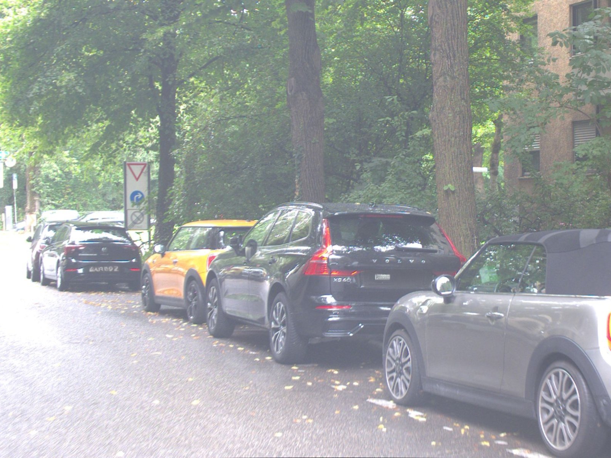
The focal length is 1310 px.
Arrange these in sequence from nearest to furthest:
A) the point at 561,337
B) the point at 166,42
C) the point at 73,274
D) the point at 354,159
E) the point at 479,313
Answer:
the point at 561,337 < the point at 479,313 < the point at 73,274 < the point at 166,42 < the point at 354,159

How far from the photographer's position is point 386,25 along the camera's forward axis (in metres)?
29.9

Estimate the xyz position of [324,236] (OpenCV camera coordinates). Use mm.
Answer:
(184, 78, 12868)

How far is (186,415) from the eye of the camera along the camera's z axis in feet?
32.0

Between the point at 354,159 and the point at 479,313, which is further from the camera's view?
the point at 354,159

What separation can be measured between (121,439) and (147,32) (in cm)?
2764

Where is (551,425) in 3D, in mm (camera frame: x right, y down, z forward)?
(1560, 1239, 8276)

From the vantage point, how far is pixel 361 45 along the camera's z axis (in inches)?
1167

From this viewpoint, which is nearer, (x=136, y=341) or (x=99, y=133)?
(x=136, y=341)

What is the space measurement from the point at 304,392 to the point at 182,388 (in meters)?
1.07

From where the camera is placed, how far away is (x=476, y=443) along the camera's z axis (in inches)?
344

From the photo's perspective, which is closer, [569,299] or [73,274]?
[569,299]

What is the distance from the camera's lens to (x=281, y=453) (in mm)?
8435

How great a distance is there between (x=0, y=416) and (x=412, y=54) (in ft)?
70.5

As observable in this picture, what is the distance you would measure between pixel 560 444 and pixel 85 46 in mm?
26306

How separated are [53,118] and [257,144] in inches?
397

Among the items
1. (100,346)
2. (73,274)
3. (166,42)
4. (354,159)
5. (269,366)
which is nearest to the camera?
(269,366)

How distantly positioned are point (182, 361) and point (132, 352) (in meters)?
0.79

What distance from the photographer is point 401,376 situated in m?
10.7

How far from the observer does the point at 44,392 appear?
10.9 meters

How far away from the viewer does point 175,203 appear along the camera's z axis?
33.6 m

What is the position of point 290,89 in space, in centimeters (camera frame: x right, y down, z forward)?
(-31, -287, 2715)

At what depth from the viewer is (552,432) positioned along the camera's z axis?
8515 mm
